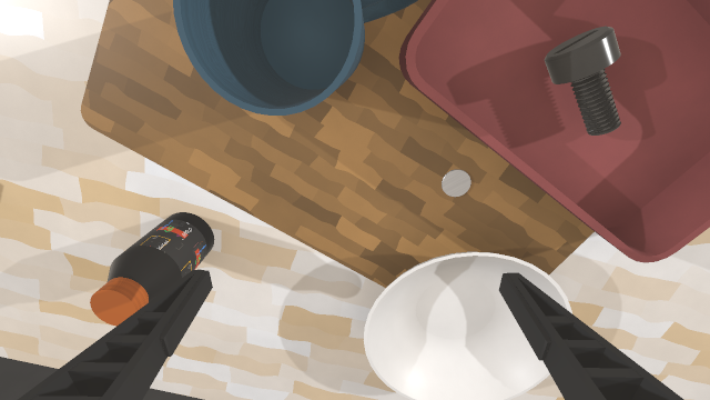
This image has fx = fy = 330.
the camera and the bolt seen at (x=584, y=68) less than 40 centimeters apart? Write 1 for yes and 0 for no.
1

